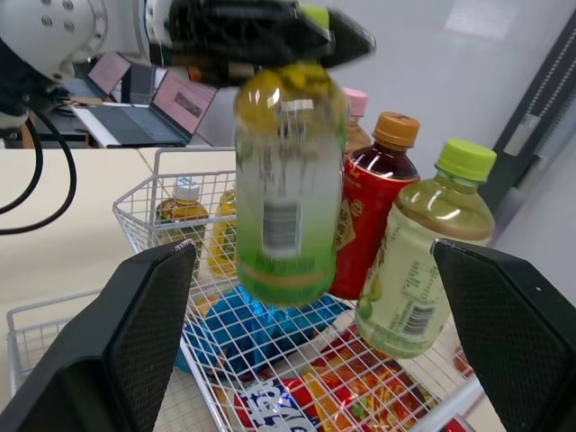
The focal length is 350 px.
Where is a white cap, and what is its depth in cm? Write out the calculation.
Location: (186, 189)
Endpoints: (173, 189), (200, 189)
Span in the image = 200 - 173 = 27 px
Real span: about 3.0 cm
Depth = focal length * real span / span in the image = 350 * 3.0 / 27 = 38.9 cm
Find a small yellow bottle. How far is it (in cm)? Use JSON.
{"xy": [219, 242], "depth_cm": 44.9}
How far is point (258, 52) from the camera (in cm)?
16.6
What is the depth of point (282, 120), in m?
0.16
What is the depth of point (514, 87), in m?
0.64
